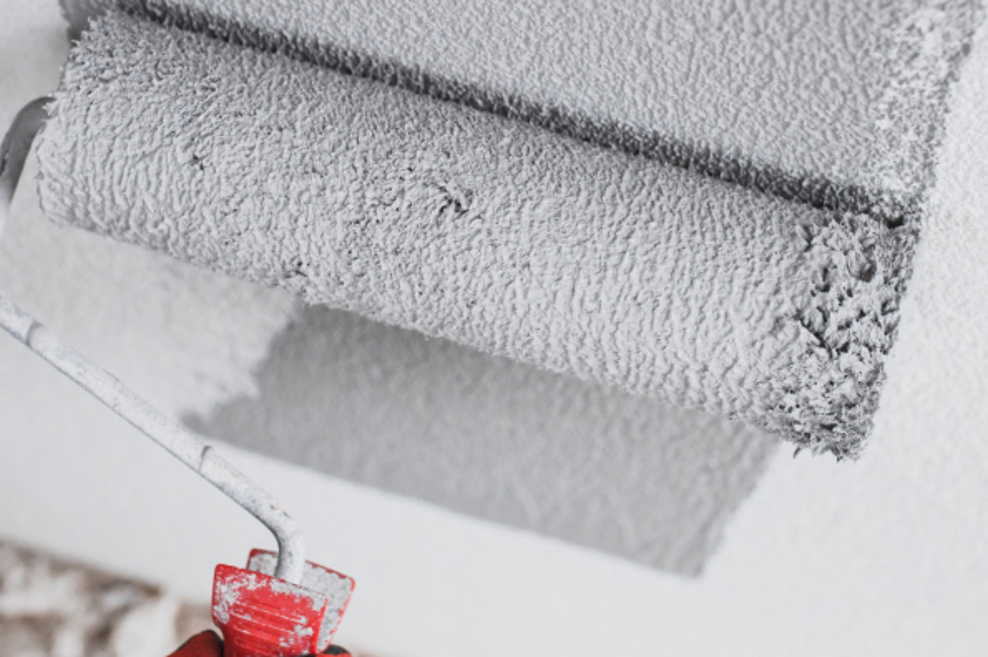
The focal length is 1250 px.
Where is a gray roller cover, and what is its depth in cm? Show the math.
Position in the image: (479, 233)
Edge pixels: (57, 108), (885, 349)
Size in pixels = sqrt((885 - 57)**2 + (349 - 108)**2) = 862 px
Actual size ~ 23.2 cm
Distance from the camera = focal length * actual size / size in pixels = 1250 * 23.2 / 862 = 33.6 cm
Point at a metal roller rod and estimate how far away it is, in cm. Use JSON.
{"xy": [97, 374], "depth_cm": 36.8}
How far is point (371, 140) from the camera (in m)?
0.338
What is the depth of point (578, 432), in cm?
44.9
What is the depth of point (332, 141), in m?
0.337
